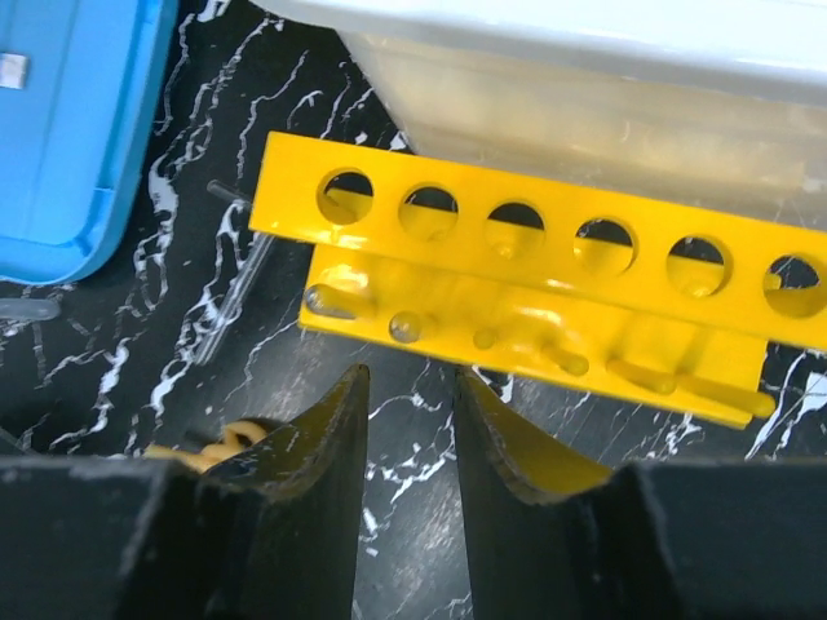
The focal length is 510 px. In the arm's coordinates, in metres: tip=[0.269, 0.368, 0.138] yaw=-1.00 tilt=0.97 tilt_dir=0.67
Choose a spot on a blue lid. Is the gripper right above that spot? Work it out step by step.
Blue lid: at (82, 61)
Going straight down, the gripper lands at: (451, 371)
Gap right in the image: about -0.210 m
Gap up in the image: about 0.181 m
Image right, in the arm's axes = (cos(yaw), sin(yaw)) = (cos(-1.00), sin(-1.00)) = (0.540, -0.841)
Image up, in the arm's axes = (-sin(yaw), cos(yaw)) = (0.841, 0.540)
Move = gap right * image right + gap up * image up = -0.210 * (0.540, -0.841) + 0.181 * (0.841, 0.540) = (0.039, 0.274) m
Goal = tip + move = (0.269, 0.368) + (0.039, 0.274) = (0.308, 0.642) m
Distance to move = sqrt(0.039^2 + 0.274^2) = 0.277 m
Lined up (within 0.02 m)? 0.277 >= 0.02, so no
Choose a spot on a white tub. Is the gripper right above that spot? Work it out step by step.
White tub: at (690, 102)
Going straight down, the gripper lands at: (451, 371)
Gap right in the image: about 0.076 m
Gap up in the image: about 0.071 m
Image right, in the arm's axes = (cos(yaw), sin(yaw)) = (cos(-1.00), sin(-1.00)) = (0.540, -0.841)
Image up, in the arm's axes = (-sin(yaw), cos(yaw)) = (0.841, 0.540)
Move = gap right * image right + gap up * image up = 0.076 * (0.540, -0.841) + 0.071 * (0.841, 0.540) = (0.101, -0.026) m
Goal = tip + move = (0.269, 0.368) + (0.101, -0.026) = (0.370, 0.342) m
Distance to move = sqrt(0.101^2 + (-0.026)^2) = 0.104 m
Lined up (within 0.02 m)? 0.104 >= 0.02, so no
